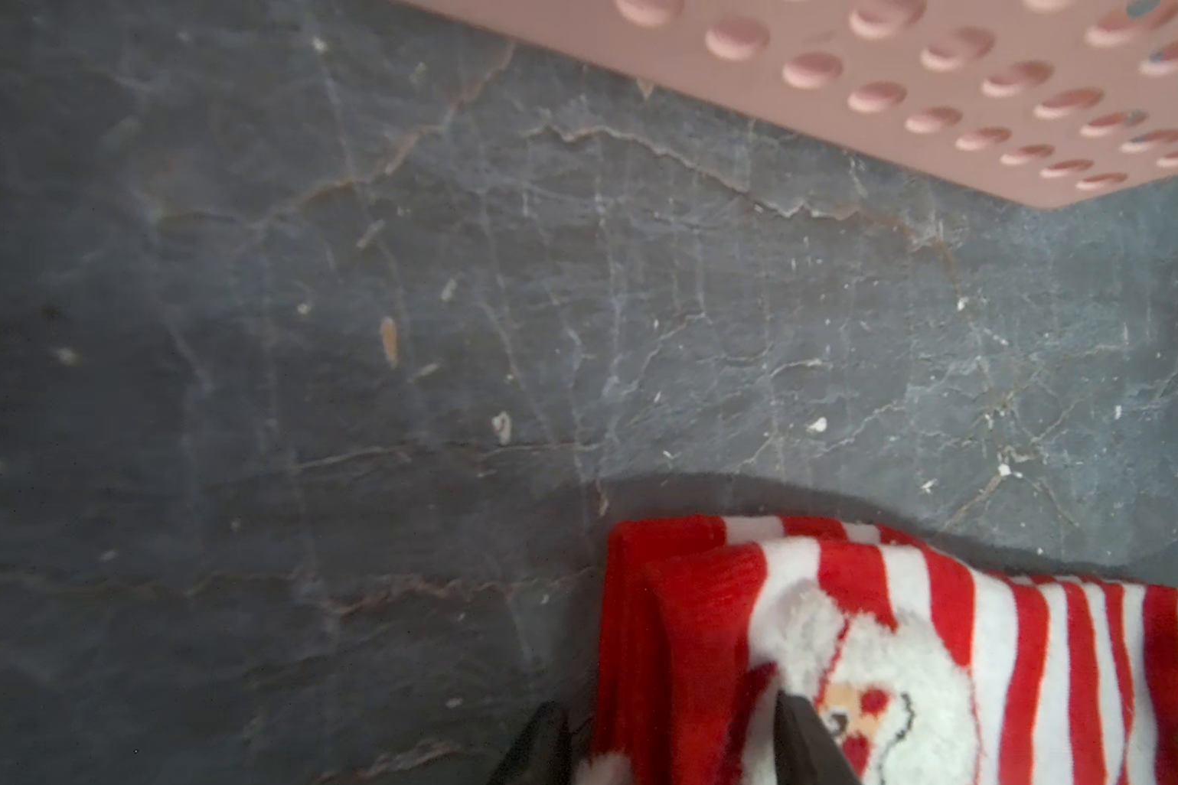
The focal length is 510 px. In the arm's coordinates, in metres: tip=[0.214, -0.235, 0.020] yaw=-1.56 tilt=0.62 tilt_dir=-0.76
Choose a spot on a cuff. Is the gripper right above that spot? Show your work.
Cuff: pixel (708, 605)
Going straight down, the gripper lands at: (665, 735)
Offset right in the picture ~ 0.002 m
Offset up in the picture ~ 0.026 m
Picture right, in the arm's axes = (cos(yaw), sin(yaw)) = (cos(-1.56), sin(-1.56)) = (0.011, -1.000)
Picture up, in the arm's axes = (-sin(yaw), cos(yaw)) = (1.000, 0.011)
Move = offset right * picture right + offset up * picture up = 0.002 * (0.011, -1.000) + 0.026 * (1.000, 0.011) = (0.026, -0.002) m
Target = tip + move = (0.214, -0.235) + (0.026, -0.002) = (0.240, -0.237) m
Length of the move = sqrt(0.026**2 + (-0.002)**2) = 0.026 m
Lined up (within 0.02 m)? 0.026 >= 0.02, so no
